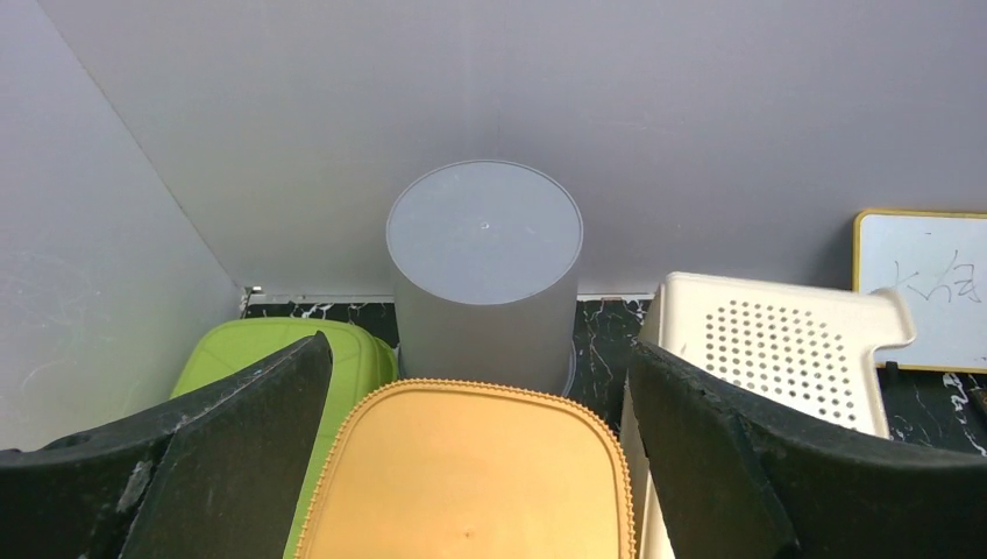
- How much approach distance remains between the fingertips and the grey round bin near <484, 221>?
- The fingertips would draw even with the grey round bin near <484, 221> after a forward move of 11.2 inches.
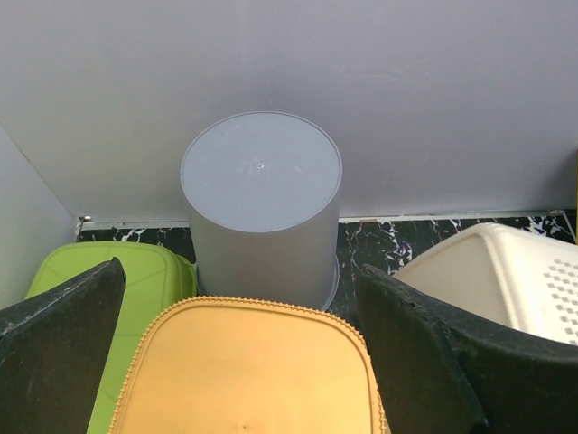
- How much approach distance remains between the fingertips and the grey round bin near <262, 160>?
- The fingertips would draw even with the grey round bin near <262, 160> after a forward move of 10.9 inches.
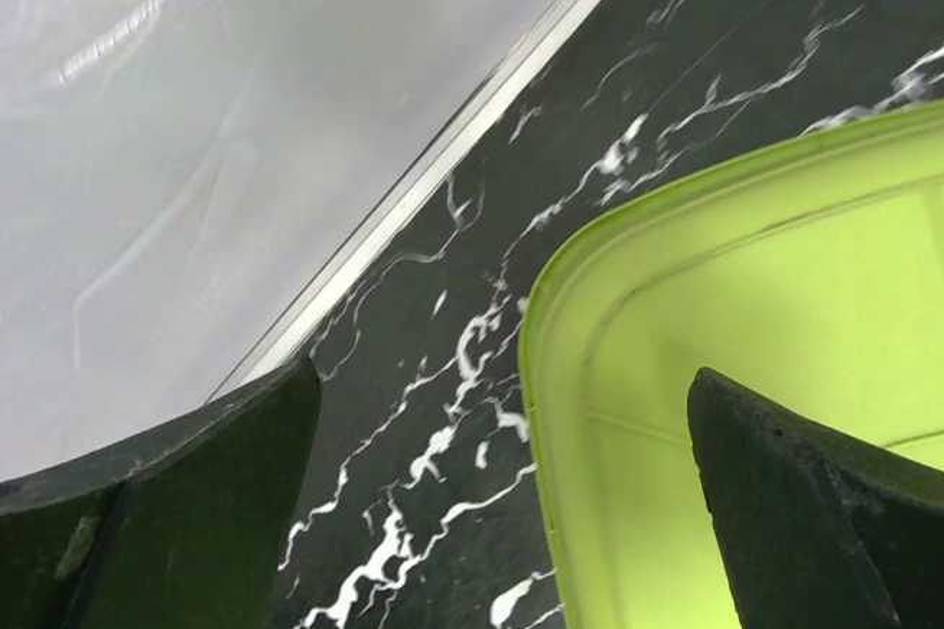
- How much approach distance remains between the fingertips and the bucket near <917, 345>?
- The fingertips would draw even with the bucket near <917, 345> after a forward move of 0.5 inches.
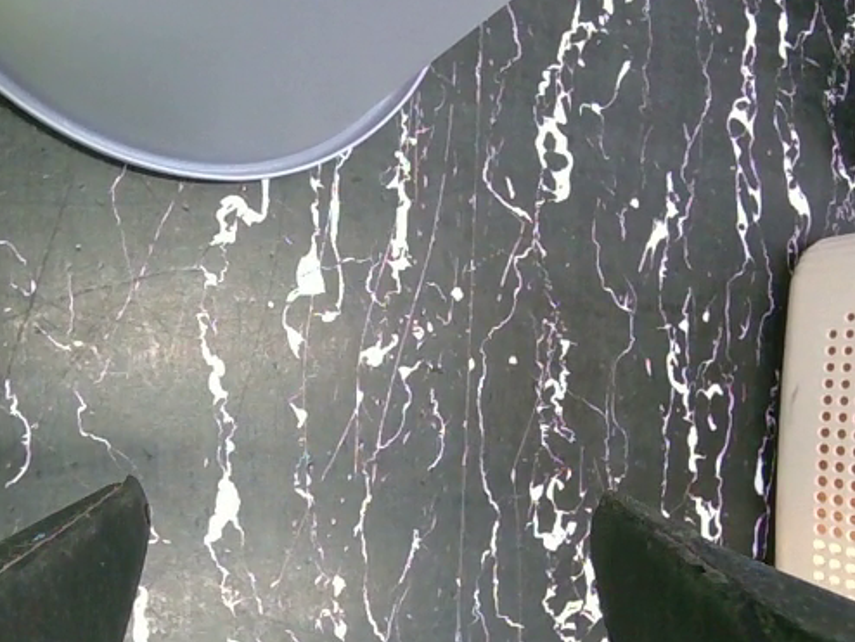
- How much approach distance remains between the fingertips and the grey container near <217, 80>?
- The fingertips would draw even with the grey container near <217, 80> after a forward move of 5.9 inches.
